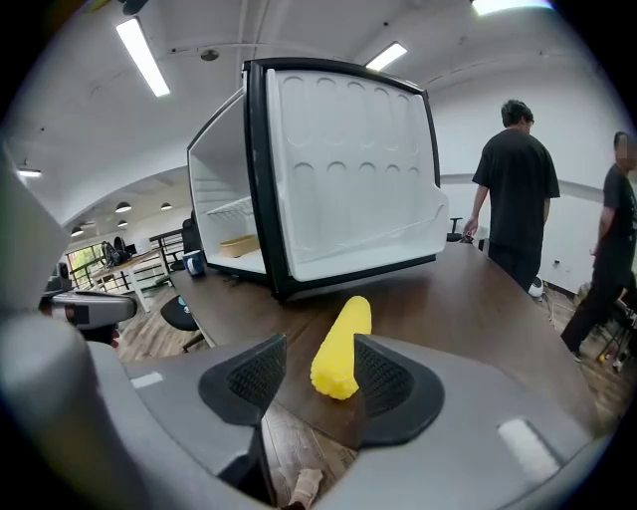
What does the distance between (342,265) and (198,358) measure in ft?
0.711

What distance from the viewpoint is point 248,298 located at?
324mm

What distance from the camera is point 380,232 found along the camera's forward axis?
0.288 meters

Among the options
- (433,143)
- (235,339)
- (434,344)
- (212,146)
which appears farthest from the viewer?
(212,146)

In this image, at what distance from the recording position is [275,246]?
0.244 m

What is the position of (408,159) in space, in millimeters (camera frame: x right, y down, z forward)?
(189, -206, 257)

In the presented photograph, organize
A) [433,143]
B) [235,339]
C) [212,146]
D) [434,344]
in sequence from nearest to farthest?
[434,344] < [235,339] < [433,143] < [212,146]

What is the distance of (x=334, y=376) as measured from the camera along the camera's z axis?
0.355ft

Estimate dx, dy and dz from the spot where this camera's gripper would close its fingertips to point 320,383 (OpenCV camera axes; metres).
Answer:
(0.009, 0.061, 0.005)

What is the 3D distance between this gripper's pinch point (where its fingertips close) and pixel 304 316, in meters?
0.154

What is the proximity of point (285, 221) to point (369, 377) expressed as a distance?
207mm

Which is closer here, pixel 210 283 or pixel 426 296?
pixel 426 296

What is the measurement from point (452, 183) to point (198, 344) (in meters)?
4.032

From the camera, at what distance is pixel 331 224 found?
0.858ft

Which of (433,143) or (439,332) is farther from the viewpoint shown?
(433,143)

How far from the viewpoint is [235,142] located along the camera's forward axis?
0.403 metres

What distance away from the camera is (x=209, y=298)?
33.5cm

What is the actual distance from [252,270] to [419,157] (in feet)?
1.554

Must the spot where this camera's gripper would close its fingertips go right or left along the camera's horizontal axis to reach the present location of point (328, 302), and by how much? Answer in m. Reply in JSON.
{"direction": "right", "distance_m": 0.026}

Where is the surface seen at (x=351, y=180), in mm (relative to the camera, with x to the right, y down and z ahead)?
(58, -137, 248)

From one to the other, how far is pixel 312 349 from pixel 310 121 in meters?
0.354

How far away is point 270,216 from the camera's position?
228mm

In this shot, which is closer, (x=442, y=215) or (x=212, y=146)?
(x=442, y=215)

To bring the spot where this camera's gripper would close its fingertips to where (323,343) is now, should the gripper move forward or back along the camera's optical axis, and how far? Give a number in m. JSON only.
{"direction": "forward", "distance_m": 0.049}

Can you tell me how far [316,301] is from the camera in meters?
0.290

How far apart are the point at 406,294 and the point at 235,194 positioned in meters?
0.687

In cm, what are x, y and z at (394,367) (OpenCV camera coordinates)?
(4.0, 5.8, 6.4)
